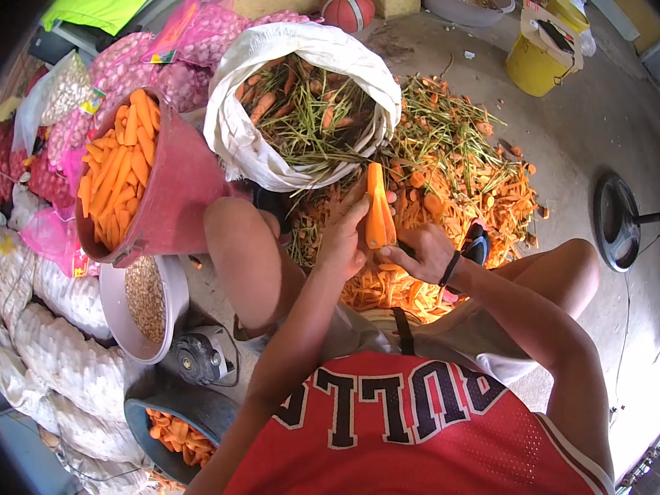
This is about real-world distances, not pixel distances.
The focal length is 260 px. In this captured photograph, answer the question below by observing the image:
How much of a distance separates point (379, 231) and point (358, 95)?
0.490 meters

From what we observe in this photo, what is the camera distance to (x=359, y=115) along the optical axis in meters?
0.624

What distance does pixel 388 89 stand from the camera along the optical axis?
498 millimetres

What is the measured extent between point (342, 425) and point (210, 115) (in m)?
0.671

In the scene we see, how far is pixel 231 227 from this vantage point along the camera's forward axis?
1.253 feet

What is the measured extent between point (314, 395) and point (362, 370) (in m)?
0.081

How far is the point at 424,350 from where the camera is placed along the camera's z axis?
387mm

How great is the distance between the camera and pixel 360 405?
280 mm

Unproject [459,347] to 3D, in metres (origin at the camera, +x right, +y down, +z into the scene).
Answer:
(0.207, 0.163, 0.349)

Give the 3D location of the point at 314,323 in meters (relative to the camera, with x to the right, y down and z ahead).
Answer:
(-0.023, 0.107, 0.347)

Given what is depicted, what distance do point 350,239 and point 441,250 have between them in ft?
0.424

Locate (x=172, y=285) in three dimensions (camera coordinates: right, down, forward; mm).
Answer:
(-578, 132, 793)

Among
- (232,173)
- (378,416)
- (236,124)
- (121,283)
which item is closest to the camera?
(378,416)

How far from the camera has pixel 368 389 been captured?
304 mm

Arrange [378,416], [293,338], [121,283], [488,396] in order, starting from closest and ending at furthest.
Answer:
1. [488,396]
2. [378,416]
3. [293,338]
4. [121,283]

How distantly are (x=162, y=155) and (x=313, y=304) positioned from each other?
0.410 m

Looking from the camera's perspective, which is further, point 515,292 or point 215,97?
point 215,97

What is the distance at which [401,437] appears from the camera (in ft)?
0.723

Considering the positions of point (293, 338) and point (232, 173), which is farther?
point (232, 173)

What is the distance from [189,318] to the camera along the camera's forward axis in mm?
960

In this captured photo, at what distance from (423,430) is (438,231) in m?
0.271

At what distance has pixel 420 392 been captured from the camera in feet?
0.902

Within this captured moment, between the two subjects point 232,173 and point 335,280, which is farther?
point 232,173
